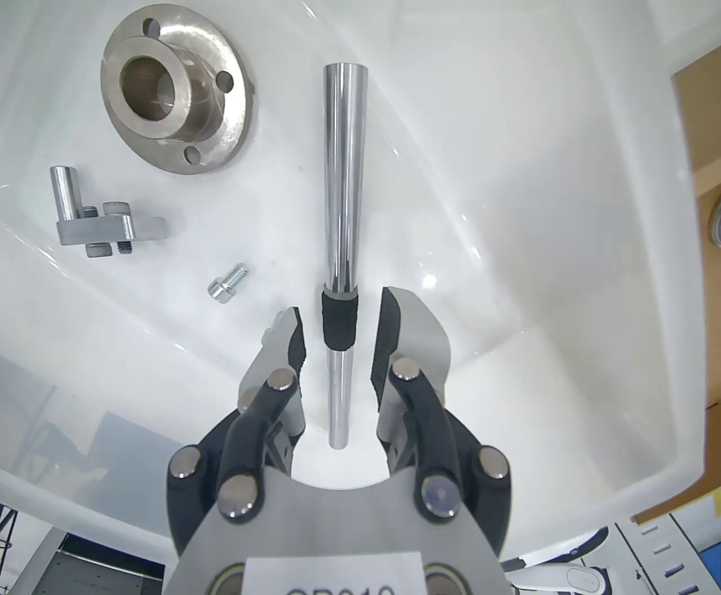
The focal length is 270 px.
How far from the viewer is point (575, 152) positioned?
12.2 centimetres

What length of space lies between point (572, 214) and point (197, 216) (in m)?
0.195

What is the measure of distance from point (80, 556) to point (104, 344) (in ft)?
1.852

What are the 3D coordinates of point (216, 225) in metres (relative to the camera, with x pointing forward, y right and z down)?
(0.139, -0.071, -0.036)

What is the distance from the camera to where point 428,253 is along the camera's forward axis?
15.0 centimetres

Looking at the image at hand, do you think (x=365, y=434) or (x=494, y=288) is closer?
(x=494, y=288)

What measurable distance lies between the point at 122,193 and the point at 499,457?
7.39 inches

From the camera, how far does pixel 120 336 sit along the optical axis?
171 millimetres

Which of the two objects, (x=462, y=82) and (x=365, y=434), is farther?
(x=365, y=434)

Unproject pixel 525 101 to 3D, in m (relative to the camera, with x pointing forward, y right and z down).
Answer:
(0.113, 0.078, -0.086)

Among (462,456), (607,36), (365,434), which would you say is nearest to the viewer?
(462,456)

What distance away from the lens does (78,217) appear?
0.404 ft

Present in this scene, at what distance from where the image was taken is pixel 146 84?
97mm

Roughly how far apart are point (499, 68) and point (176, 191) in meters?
0.158

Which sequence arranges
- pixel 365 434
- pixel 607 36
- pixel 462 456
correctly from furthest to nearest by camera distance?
1. pixel 365 434
2. pixel 607 36
3. pixel 462 456

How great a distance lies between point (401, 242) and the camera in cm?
14.6

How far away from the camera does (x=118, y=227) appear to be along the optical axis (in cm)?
11.8

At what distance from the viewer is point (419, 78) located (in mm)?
108

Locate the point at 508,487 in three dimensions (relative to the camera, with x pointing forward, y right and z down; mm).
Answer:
(63, 38, 47)

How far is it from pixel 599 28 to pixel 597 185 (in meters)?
0.068

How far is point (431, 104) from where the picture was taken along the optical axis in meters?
0.113

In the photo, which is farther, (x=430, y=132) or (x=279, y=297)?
(x=279, y=297)

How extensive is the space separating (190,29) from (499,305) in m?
0.203
